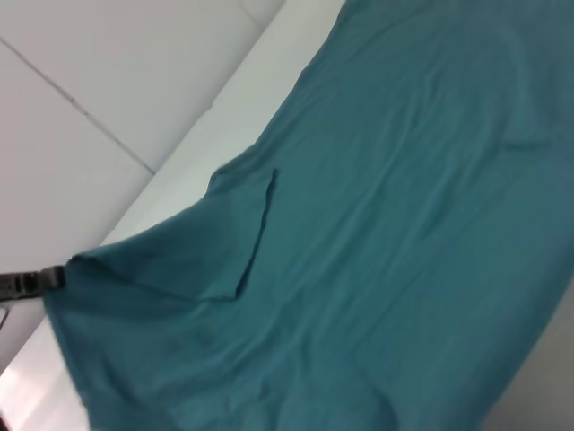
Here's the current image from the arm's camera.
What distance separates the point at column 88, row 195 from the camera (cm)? 97.5 centimeters
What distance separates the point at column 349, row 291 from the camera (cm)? 40.7 centimeters
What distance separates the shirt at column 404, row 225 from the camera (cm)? 41.0 centimeters
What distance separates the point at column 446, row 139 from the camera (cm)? 44.0 centimeters
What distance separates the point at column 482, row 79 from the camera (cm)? 45.0 centimeters
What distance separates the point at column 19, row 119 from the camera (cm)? 90.2 centimeters
